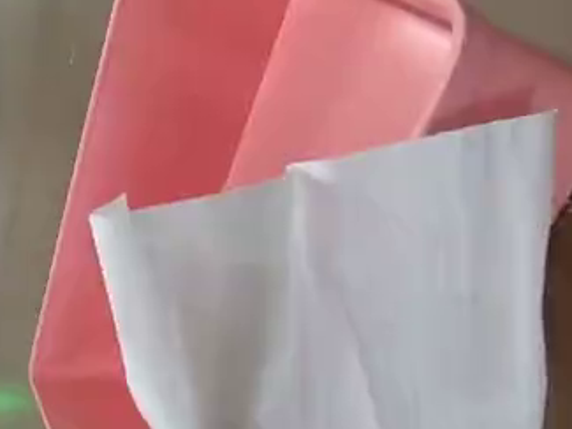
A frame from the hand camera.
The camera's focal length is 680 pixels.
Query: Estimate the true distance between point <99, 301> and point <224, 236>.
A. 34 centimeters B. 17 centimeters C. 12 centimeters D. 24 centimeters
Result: A. 34 centimeters
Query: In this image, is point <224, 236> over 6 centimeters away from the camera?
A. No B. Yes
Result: B. Yes
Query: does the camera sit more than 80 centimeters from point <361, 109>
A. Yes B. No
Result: B. No
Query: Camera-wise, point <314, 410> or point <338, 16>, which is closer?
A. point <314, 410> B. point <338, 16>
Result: A. point <314, 410>
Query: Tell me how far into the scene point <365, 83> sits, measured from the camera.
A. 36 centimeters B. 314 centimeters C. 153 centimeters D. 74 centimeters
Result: A. 36 centimeters
